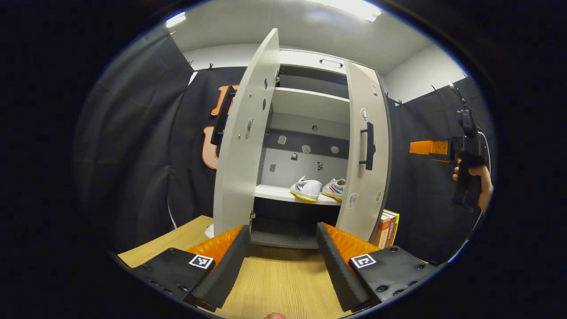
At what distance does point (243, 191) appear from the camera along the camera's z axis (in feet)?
1.028

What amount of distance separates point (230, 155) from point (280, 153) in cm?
51.1

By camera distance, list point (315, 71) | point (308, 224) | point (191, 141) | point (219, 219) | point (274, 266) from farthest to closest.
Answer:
point (191, 141), point (308, 224), point (315, 71), point (274, 266), point (219, 219)

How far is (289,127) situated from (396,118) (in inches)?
33.63

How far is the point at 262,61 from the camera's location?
10.03 inches

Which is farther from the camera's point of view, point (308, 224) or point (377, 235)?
point (308, 224)

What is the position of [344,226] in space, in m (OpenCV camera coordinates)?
(0.109, 0.129, 0.210)

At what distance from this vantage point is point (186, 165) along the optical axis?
82.6cm

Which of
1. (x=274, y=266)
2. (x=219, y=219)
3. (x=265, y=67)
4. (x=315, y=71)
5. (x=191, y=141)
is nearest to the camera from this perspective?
(x=219, y=219)

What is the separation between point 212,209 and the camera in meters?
0.864

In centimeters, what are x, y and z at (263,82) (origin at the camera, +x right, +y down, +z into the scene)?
(-5.2, -24.1, 32.3)

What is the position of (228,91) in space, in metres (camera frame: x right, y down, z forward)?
(-0.112, -0.165, 0.244)

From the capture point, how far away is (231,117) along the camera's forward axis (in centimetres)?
20.9

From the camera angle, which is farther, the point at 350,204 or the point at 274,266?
the point at 274,266

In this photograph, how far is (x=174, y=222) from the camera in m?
0.705

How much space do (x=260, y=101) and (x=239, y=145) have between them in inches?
6.59

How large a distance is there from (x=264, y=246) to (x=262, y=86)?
2.388ft

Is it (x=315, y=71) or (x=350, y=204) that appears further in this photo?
(x=315, y=71)

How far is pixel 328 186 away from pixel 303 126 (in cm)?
36.6

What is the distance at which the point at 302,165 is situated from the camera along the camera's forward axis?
2.383ft

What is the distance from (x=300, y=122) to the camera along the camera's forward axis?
2.317 ft

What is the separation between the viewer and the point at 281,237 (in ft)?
1.558

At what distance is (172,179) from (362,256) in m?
1.053
